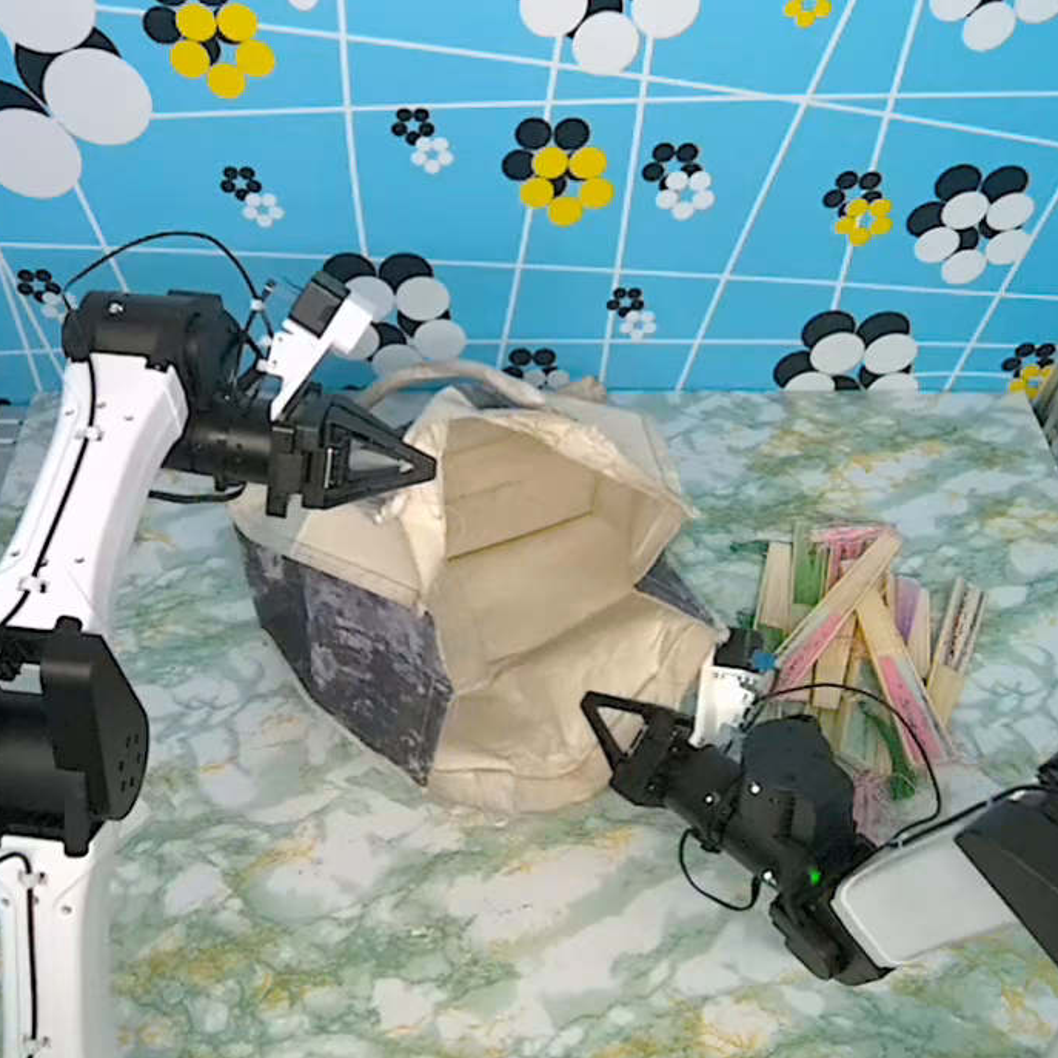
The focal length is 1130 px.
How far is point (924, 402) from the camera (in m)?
1.24
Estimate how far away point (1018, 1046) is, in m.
0.82
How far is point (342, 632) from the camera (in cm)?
86.3
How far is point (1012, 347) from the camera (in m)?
1.20
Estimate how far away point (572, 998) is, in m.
0.85
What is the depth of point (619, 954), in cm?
86.8
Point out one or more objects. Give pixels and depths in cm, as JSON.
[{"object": "pink paper folding fan", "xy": [857, 559], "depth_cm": 105.1}]
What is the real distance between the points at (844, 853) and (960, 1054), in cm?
20.6
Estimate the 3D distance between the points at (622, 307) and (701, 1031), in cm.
68.4
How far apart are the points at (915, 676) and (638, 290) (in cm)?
46.0
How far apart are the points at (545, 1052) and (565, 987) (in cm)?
4.9
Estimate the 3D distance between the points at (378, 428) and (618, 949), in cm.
45.1
